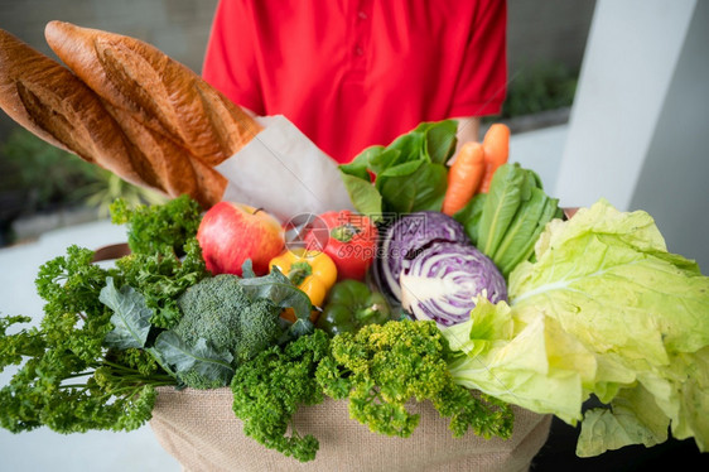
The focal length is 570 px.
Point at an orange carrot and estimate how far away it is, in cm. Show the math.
Pixel: (463, 177)
Endpoints: (449, 215), (477, 143)
Apparent size = √((477 - 449)² + (215 - 143)²) = 77 px
True size ≈ 8.4 cm
Depth = focal length · true size / apparent size = 570 · 8.4 / 77 = 62.2 cm
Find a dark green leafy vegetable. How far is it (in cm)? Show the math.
Pixel: (405, 379)
Endpoints: (332, 354), (511, 422)
Apparent size = √((511 - 332)² + (422 - 354)²) = 191 px
True size ≈ 15.5 cm
Depth = focal length · true size / apparent size = 570 · 15.5 / 191 = 46.3 cm
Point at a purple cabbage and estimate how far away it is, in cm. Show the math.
Pixel: (449, 283)
Endpoints: (401, 293), (500, 273)
Apparent size = √((500 - 401)² + (293 - 273)²) = 101 px
True size ≈ 9.9 cm
Depth = focal length · true size / apparent size = 570 · 9.9 / 101 = 55.9 cm
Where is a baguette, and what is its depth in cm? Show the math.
Pixel: (153, 90)
Endpoints: (47, 24), (244, 143)
Apparent size = √((244 - 47)² + (143 - 24)²) = 230 px
True size ≈ 23.2 cm
Depth = focal length · true size / apparent size = 570 · 23.2 / 230 = 57.5 cm
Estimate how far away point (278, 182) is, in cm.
59.8
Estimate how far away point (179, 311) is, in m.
0.487
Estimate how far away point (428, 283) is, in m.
0.560
